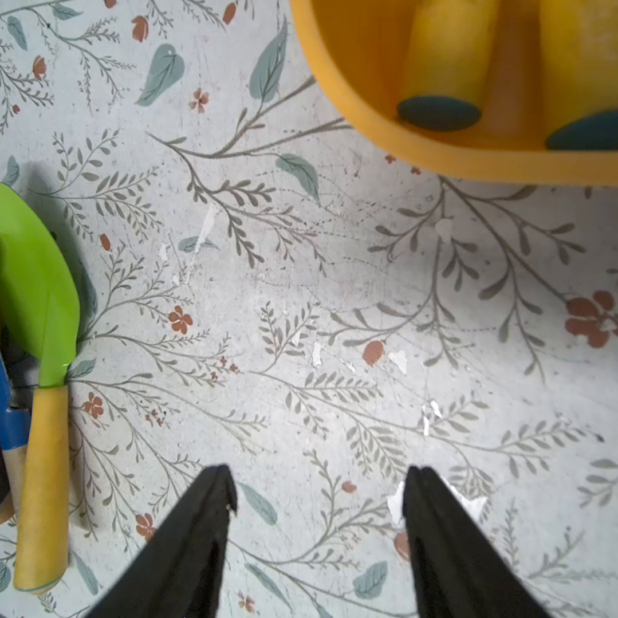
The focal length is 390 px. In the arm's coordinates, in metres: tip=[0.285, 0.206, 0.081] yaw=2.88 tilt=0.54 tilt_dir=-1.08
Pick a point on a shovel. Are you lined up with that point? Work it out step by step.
Shovel: pixel (38, 294)
Where the gripper would land: (389, 382)
Offset right in the picture ~ -0.204 m
Offset up in the picture ~ 0.025 m
Picture right, in the arm's axes = (cos(yaw), sin(yaw)) = (cos(2.88), sin(2.88)) = (-0.966, 0.259)
Picture up, in the arm's axes = (-sin(yaw), cos(yaw)) = (-0.259, -0.966)
Move = offset right * picture right + offset up * picture up = -0.204 * (-0.966, 0.259) + 0.025 * (-0.259, -0.966) = (0.191, -0.077) m
Target = tip + move = (0.285, 0.206) + (0.191, -0.077) = (0.476, 0.129) m
Distance to move = sqrt(0.191**2 + (-0.077)**2) = 0.206 m
Lined up (within 0.02 m)? 0.206 >= 0.02, so no
